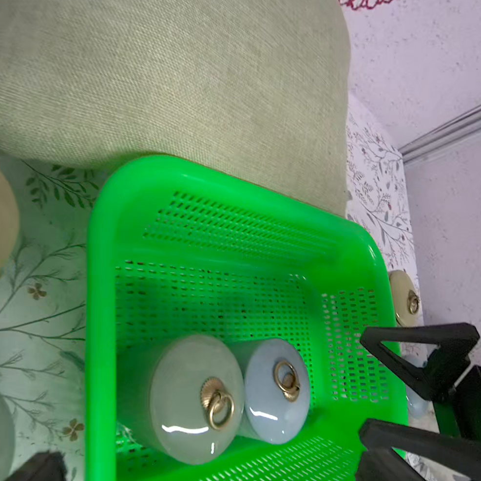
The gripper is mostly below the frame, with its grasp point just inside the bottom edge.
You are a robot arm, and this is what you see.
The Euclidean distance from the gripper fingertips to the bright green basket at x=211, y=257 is 26.8 centimetres.
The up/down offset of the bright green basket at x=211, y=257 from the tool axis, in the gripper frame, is 4.7 centimetres down.
